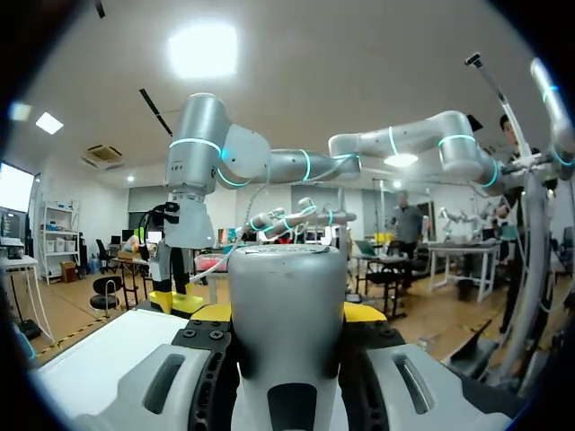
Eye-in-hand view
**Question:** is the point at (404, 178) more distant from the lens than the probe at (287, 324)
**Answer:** Yes.

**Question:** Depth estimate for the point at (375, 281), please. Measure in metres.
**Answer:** 2.189 metres from the camera.

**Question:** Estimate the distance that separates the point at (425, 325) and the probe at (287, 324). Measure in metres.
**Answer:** The distance is about 2.237 metres.

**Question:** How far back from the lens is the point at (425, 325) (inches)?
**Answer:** The point at (425, 325) sits about 56.2 inches away.

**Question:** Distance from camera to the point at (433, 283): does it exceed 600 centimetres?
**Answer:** No.

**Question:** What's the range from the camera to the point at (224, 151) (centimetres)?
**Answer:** 31.9 centimetres or so.

